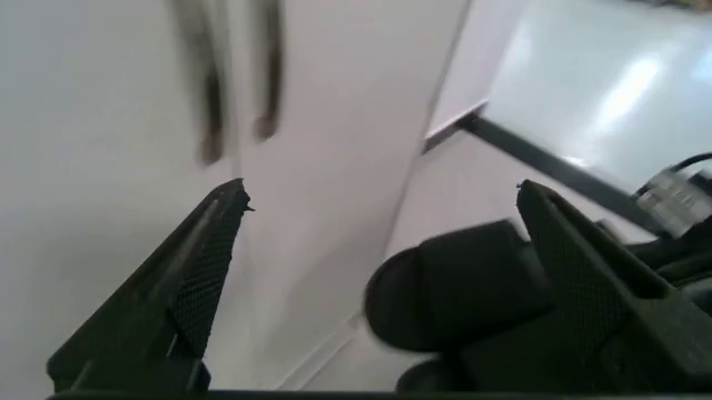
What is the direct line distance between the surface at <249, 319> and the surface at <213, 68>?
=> Roughly 0.264 m in a straight line.
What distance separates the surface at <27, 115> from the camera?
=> Estimated at 0.173 m.
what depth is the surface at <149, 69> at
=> Approximately 0.208 m.
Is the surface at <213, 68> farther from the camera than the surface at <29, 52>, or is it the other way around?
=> It's the surface at <213, 68>.
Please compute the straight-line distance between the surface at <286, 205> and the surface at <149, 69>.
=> About 0.175 m apart.
